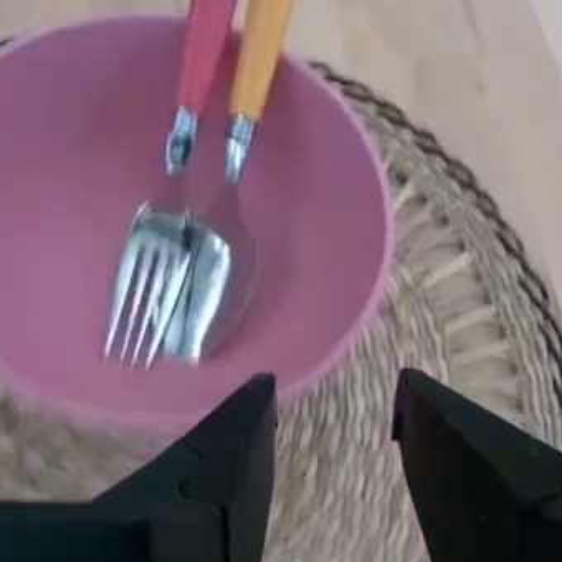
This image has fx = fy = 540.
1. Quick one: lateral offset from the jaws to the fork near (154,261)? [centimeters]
6.1 centimeters to the left
